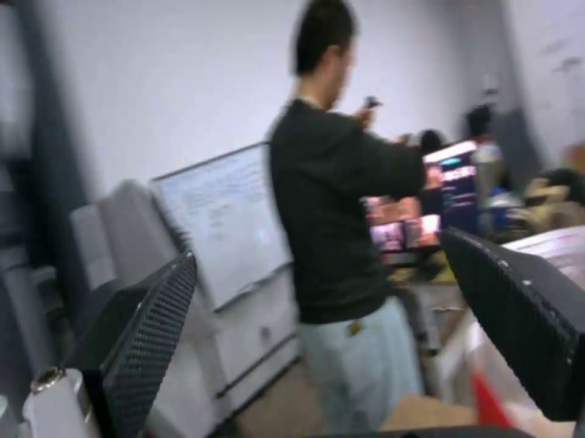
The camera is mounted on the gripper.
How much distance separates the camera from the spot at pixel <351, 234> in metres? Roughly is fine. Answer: 0.83 m
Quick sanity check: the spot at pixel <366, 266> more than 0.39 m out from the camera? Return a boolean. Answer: True
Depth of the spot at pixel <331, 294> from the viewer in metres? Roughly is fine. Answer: 0.83 m
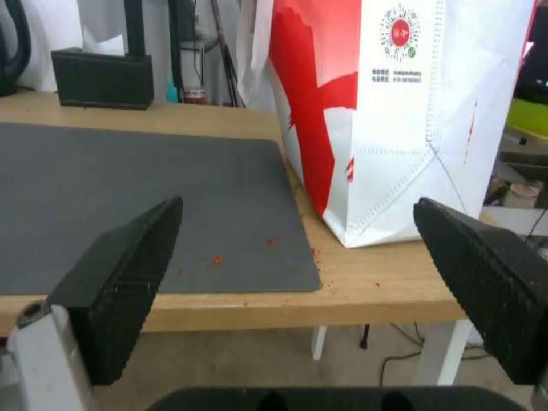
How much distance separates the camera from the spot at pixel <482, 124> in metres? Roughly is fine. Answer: 0.33 m
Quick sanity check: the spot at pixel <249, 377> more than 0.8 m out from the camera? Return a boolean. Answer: True
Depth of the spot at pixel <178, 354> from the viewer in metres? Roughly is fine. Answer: 1.15 m
